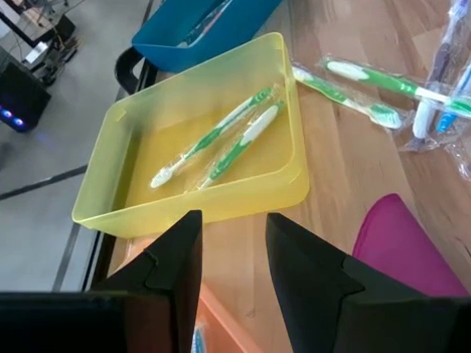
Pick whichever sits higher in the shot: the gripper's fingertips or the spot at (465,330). The gripper's fingertips.
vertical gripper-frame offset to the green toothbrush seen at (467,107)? Up: 0.8 inches.
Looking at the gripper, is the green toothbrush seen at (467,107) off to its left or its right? Right.
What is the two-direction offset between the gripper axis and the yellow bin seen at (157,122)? Left: 3.4 inches, down: 1.3 inches.
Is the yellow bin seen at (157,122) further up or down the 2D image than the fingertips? Up.
